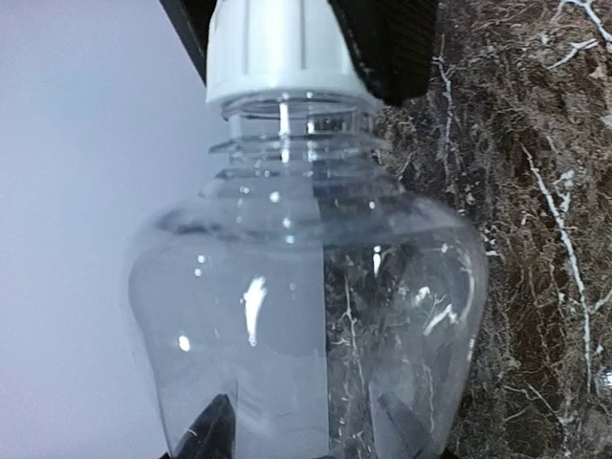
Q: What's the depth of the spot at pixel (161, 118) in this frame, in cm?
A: 62.7 centimeters.
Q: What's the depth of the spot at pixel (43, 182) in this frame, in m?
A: 0.500 meters.
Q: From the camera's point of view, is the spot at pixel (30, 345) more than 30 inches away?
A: No.
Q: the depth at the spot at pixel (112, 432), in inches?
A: 19.0 inches.
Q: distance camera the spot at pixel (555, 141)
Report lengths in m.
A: 0.265 meters.
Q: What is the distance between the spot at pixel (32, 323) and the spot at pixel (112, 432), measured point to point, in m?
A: 0.259 meters.
